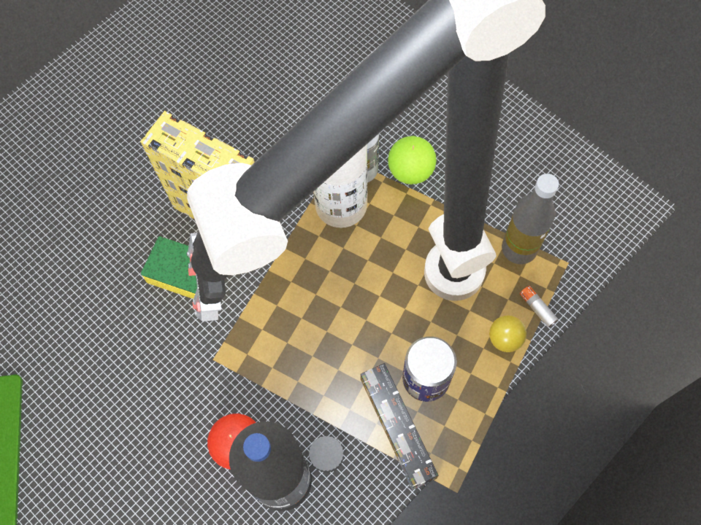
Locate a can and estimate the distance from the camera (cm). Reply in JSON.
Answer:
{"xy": [428, 368], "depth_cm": 118.7}

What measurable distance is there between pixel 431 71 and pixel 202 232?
25.8 cm

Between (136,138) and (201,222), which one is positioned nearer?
(201,222)

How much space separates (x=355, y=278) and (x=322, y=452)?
288 millimetres

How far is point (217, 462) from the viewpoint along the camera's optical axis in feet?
3.965

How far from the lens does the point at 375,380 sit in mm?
1256

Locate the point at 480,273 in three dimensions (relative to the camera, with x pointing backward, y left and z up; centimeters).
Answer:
(-131.9, -20.6, -1.8)

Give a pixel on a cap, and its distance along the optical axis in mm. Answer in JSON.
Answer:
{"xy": [326, 454], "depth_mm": 1232}

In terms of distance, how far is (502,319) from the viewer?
1.278 metres

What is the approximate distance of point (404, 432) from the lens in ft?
4.022

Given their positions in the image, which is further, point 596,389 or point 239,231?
point 596,389

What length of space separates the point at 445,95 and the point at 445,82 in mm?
28

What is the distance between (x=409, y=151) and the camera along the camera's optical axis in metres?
1.359

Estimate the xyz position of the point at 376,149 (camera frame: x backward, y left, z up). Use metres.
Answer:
(-1.340, -0.042, 0.183)

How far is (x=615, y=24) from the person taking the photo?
2.488 m

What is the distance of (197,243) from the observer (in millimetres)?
841

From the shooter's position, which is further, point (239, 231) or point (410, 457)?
point (410, 457)

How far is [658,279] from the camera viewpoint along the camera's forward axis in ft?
7.169

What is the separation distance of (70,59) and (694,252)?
1.621m
